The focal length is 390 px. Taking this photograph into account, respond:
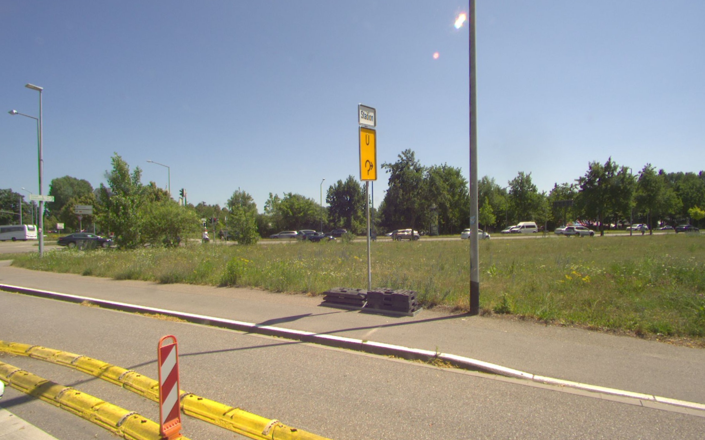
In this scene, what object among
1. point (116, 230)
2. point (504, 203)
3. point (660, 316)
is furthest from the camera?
point (504, 203)

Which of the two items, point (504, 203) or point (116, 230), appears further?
point (504, 203)

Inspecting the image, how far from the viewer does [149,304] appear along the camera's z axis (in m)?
7.72

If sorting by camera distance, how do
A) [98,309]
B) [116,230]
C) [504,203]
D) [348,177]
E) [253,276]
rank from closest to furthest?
1. [98,309]
2. [253,276]
3. [116,230]
4. [348,177]
5. [504,203]

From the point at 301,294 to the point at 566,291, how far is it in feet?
17.9

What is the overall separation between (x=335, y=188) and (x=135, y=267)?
60275mm

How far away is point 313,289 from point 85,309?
184 inches

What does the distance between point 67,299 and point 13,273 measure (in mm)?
6974

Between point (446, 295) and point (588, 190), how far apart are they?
57581 millimetres

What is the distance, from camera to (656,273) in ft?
30.0

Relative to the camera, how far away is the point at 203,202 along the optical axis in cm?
5919

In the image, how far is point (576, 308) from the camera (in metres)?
6.70

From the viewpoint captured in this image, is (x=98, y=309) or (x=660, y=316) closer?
(x=660, y=316)

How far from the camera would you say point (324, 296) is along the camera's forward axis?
26.6ft

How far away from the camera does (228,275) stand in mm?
9830

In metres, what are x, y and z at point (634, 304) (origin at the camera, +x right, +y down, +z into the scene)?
(4.86, 1.40, 6.70)

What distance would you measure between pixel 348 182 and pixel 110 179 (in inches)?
1864

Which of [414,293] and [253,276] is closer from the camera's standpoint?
[414,293]

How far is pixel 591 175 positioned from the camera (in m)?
55.8

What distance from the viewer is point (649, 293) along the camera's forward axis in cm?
794

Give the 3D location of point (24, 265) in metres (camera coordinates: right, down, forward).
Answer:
(-14.16, 1.87, 16.27)

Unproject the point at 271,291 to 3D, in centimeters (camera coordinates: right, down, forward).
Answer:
(-188, 160, 884)

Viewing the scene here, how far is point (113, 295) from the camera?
8.76 m
